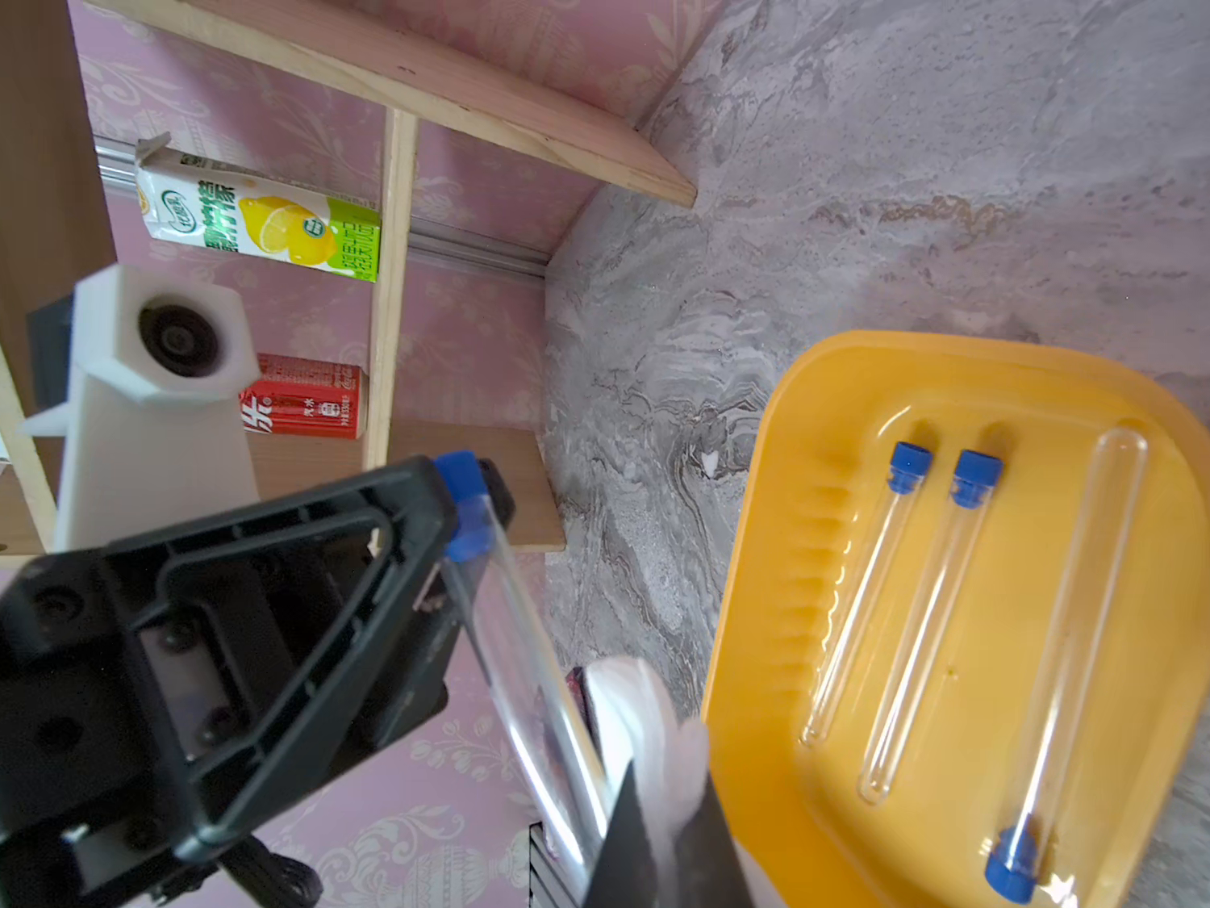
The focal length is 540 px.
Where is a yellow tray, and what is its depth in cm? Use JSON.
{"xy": [745, 588], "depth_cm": 26.8}
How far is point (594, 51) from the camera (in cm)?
48.1
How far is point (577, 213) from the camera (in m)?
0.678
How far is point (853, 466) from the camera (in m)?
0.271
